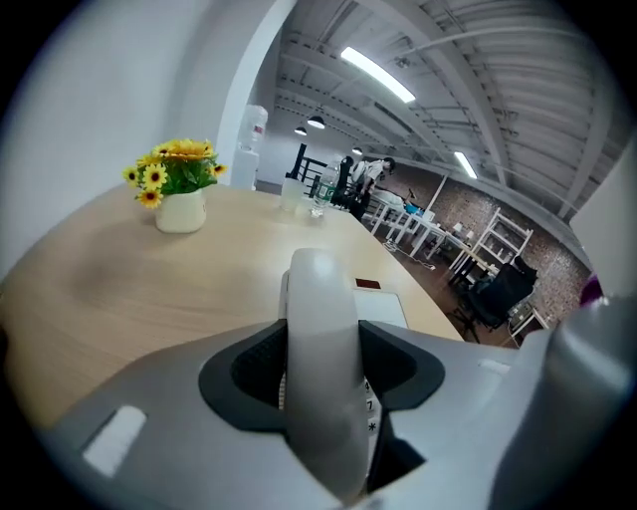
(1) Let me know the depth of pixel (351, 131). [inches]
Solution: Roughly 178.7 inches.
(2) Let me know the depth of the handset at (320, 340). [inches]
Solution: Roughly 3.2 inches.
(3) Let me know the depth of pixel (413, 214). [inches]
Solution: Roughly 109.2 inches.
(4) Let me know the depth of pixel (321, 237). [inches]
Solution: Roughly 16.7 inches.
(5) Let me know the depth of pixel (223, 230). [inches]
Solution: Roughly 11.4 inches.
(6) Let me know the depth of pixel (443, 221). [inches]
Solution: Roughly 146.3 inches.
